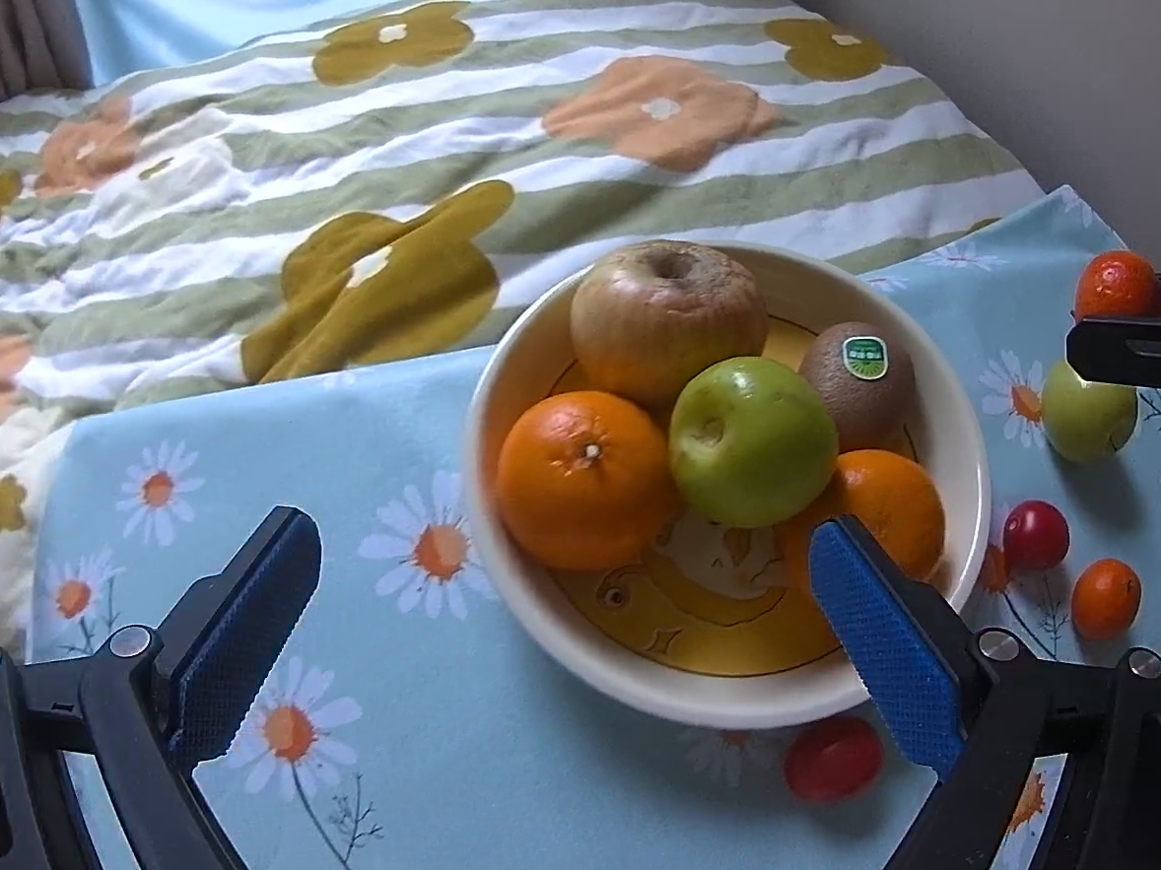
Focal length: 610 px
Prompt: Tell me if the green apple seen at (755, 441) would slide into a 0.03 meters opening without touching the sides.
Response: No.

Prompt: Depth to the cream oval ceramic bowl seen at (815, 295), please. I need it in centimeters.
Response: 26

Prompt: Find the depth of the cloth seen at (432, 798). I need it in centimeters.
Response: 16

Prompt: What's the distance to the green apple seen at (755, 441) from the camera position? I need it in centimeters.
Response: 16

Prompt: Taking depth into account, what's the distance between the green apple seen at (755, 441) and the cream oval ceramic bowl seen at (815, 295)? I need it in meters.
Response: 0.12

